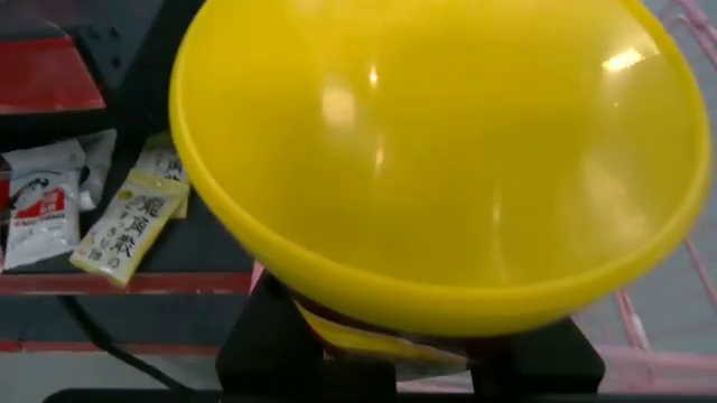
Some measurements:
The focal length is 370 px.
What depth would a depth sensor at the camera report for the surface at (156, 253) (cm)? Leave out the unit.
59.5

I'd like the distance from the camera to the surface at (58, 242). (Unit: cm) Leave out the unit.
61.1

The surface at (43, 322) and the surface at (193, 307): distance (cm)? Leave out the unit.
43.8

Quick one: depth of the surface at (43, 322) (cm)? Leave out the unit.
100.8

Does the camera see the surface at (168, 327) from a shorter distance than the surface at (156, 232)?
no

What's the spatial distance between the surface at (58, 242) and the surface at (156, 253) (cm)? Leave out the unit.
17.5

